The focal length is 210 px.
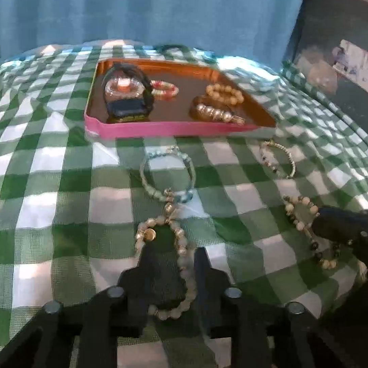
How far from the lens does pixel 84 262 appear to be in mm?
112

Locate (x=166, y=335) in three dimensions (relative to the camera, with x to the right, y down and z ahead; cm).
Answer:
(-0.9, 8.5, 9.4)

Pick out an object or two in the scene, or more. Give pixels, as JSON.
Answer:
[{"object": "pearl bracelet", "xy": [182, 240]}]

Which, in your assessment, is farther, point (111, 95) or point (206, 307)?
point (111, 95)

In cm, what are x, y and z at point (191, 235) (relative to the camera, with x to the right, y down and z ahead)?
(0.5, 3.6, 14.3)

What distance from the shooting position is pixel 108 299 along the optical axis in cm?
6.6

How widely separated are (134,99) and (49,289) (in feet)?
0.700

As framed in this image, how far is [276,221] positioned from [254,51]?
600mm

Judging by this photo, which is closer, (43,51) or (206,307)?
(206,307)

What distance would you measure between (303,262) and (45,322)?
179 millimetres

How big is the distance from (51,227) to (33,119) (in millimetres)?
160

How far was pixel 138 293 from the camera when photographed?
7.5cm

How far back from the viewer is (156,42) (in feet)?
1.524

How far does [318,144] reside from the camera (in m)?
0.308

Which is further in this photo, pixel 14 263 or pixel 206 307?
pixel 14 263

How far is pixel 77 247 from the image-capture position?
0.386ft

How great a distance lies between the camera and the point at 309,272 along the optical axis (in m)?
0.139

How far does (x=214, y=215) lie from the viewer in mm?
160
